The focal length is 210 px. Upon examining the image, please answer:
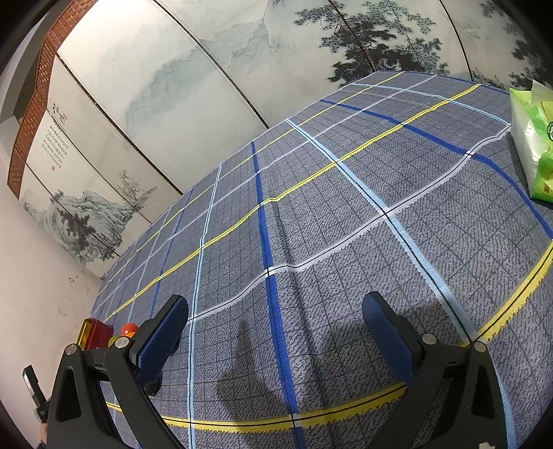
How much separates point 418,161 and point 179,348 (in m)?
0.295

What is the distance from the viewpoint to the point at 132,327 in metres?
0.233

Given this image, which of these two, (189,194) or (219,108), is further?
(219,108)

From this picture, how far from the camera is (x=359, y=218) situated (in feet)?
0.520

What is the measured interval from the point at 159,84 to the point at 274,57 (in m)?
0.468

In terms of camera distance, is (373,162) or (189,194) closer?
(373,162)

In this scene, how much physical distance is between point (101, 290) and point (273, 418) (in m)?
0.919

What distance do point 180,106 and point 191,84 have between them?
10.2cm

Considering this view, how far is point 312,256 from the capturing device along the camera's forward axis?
0.163 meters

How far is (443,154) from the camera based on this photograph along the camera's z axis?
13.9cm

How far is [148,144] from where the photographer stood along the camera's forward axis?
0.758m

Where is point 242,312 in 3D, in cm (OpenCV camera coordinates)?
(-2.6, 6.4, 16.4)

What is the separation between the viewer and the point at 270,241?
0.199 m

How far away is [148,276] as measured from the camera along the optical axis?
357mm

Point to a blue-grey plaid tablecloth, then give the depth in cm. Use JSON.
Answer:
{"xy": [311, 214], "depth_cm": 19.6}

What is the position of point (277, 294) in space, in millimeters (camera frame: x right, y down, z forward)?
(1, 44, 152)

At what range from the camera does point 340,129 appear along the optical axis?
284 millimetres

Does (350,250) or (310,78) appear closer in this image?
(350,250)
